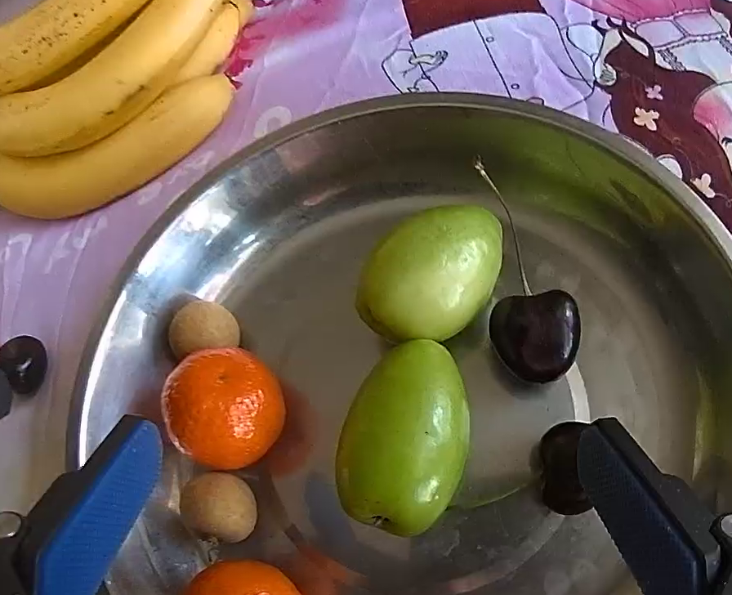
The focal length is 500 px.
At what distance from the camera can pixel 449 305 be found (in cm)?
14.8

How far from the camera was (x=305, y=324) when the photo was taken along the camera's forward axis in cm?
18.7

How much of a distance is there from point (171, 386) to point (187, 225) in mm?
65

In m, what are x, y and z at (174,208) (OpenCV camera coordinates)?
(-0.074, -0.034, 0.182)

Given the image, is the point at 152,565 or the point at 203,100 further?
the point at 203,100

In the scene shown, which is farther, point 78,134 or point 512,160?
point 78,134

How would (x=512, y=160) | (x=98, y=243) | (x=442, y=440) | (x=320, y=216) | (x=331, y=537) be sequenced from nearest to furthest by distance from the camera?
(x=442, y=440), (x=331, y=537), (x=512, y=160), (x=320, y=216), (x=98, y=243)

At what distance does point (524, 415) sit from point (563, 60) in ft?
0.571

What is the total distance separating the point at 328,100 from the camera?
0.778 ft

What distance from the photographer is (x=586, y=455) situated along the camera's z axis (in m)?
0.101

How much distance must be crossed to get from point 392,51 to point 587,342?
18.0cm

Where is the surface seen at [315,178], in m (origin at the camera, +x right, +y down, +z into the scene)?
(-0.020, -0.047, 0.194)

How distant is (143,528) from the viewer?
5.96 inches

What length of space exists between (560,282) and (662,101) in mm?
109

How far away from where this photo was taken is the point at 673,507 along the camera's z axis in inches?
2.75

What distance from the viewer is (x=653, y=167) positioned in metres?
0.148

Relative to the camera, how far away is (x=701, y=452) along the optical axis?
0.130 metres

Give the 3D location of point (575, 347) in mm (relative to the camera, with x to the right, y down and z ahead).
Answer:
(64, 16, 145)

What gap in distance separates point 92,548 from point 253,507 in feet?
0.264

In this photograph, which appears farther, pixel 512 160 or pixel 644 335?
pixel 512 160

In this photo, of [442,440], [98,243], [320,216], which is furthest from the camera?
[98,243]

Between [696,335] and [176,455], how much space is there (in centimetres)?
18.8

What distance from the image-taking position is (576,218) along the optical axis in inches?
6.82
